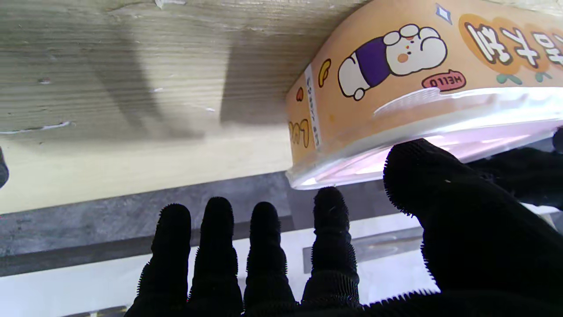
Q1. Checking: how far is the spot at (391, 36) from my camera right now? Reply in plain English.
A1. The depth is 8.3 cm.

Q2. How much deeper does the spot at (412, 286) sit in the image than the spot at (505, 44)? Reply in plain English.
A2. The spot at (412, 286) is farther by 29.1 cm.

Q3. 10 cm: is the spot at (209, 13) farther than that from the camera? Reply YES or NO.
A3. NO

